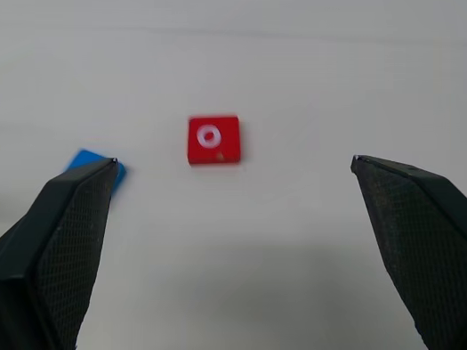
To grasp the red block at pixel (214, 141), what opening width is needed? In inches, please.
Looks like 1.2 inches.

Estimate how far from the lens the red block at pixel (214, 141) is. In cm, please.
The depth is 20.7 centimetres.

